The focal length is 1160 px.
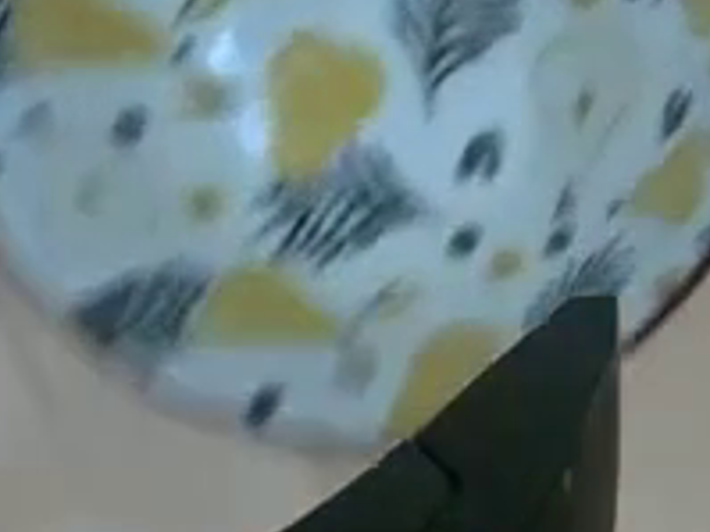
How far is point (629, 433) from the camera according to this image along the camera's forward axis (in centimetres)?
21.0

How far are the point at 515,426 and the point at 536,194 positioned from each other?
0.12 m

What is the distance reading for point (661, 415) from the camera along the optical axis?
0.681 feet

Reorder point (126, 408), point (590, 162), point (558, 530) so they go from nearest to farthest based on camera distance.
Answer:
point (558, 530) < point (590, 162) < point (126, 408)

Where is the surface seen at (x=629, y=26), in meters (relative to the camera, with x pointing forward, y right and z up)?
(0.182, 0.044, 0.039)

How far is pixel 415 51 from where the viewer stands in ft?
0.67

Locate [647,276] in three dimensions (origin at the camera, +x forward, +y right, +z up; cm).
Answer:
(15.3, 3.9, -0.2)

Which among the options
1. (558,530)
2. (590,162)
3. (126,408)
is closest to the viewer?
(558,530)

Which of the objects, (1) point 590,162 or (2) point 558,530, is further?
(1) point 590,162

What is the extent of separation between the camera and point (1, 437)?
25.9 centimetres

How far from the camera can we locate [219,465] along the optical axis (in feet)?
0.80

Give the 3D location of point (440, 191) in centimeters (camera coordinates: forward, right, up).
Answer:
(20.0, 1.5, 1.3)

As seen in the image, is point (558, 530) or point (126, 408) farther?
point (126, 408)

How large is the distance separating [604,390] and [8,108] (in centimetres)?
12.3

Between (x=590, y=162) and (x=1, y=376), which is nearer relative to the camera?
(x=590, y=162)

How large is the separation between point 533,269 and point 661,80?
0.04 m

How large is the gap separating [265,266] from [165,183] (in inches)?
0.79

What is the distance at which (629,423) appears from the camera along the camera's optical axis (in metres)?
0.21

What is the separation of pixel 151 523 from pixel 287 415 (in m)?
0.07

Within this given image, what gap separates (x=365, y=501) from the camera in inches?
2.74

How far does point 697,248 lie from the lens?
146mm

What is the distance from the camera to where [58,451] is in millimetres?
255

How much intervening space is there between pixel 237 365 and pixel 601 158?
0.06 meters
